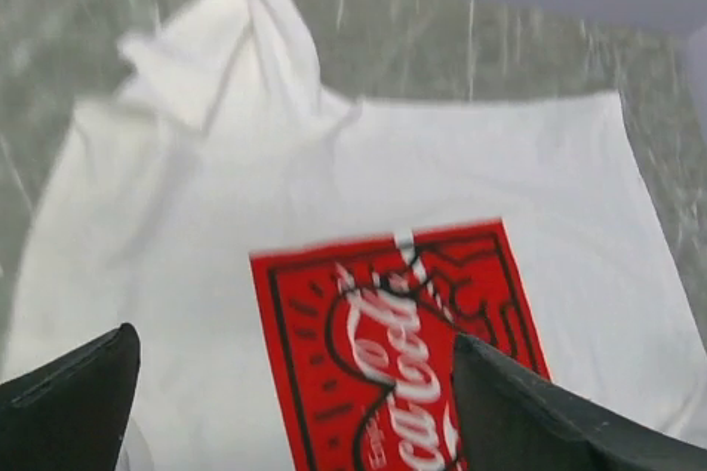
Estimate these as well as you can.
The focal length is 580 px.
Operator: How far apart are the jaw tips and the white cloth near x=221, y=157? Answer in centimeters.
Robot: 32.7
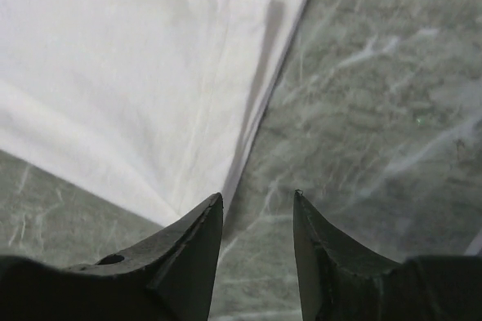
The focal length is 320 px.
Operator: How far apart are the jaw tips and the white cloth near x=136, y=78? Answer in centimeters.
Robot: 9.0
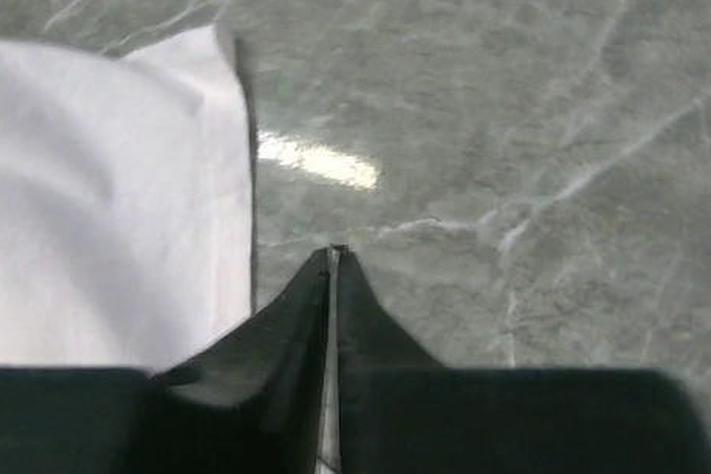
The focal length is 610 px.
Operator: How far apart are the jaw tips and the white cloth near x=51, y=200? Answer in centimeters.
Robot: 28.8
